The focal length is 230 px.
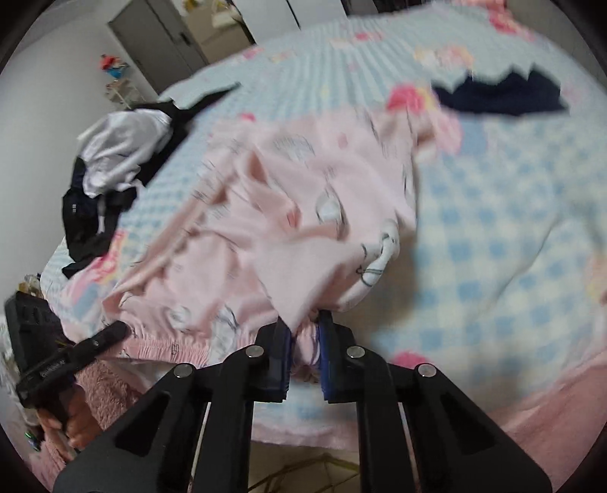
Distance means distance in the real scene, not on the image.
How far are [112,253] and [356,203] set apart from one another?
40.6cm

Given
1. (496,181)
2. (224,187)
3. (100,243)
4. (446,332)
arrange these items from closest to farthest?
1. (446,332)
2. (496,181)
3. (224,187)
4. (100,243)

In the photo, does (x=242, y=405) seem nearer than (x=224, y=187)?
Yes

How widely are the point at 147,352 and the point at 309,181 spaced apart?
20.5 centimetres

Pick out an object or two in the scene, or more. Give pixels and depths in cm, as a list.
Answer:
- blue-and-white checked fleece blanket (493, 235): 12.5 cm

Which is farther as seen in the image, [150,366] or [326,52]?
[326,52]

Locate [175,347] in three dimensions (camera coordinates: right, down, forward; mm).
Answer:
(-102, 79, 157)

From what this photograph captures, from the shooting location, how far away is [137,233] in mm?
317

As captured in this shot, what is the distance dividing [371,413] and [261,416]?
122 millimetres

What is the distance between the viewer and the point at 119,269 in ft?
0.933

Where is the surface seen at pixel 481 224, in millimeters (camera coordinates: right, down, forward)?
(130, -18, 132)

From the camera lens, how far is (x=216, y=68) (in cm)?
92.7

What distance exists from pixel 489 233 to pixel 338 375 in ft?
0.472

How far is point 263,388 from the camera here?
0.067 metres

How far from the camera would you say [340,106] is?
0.301 metres

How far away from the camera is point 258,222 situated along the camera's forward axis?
19.6cm

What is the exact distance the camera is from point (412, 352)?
0.404 feet

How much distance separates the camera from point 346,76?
0.370m
